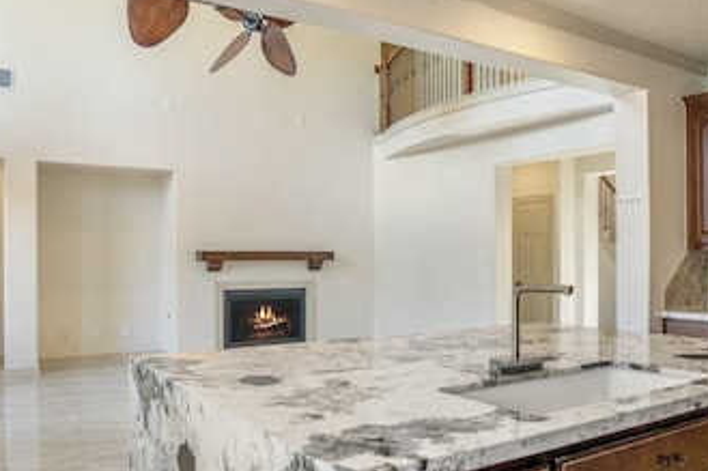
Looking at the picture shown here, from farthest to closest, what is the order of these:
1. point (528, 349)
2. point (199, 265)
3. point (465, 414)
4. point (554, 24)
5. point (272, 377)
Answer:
point (199, 265) → point (554, 24) → point (528, 349) → point (272, 377) → point (465, 414)

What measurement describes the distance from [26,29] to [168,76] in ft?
4.59

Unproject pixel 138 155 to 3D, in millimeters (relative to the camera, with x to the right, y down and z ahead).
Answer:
(-2340, -875, 8125)

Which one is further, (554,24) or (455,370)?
(554,24)

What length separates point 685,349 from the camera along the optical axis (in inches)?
91.6

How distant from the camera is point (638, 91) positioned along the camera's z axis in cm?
429

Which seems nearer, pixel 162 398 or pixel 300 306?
pixel 162 398

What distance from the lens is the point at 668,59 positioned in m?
4.37

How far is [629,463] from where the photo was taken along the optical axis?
1487mm

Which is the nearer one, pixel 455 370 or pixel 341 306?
pixel 455 370

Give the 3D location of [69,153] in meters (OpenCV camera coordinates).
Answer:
(-2.94, -0.85, 7.83)

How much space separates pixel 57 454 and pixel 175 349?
3.70 meters

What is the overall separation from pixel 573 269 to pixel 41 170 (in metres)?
6.15

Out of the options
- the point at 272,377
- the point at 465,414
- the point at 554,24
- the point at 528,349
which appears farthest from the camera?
the point at 554,24

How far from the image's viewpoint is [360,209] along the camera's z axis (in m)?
9.31

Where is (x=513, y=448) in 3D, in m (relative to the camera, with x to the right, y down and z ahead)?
(0.30, 0.40, 1.24)

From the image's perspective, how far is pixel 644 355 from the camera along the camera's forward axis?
222 centimetres

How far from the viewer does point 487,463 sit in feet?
3.97

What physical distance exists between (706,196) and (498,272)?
2.98 metres

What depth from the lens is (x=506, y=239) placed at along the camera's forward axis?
284 inches

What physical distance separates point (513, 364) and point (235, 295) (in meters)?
6.90

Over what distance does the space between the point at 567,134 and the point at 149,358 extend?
485 centimetres

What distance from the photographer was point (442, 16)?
3.38m
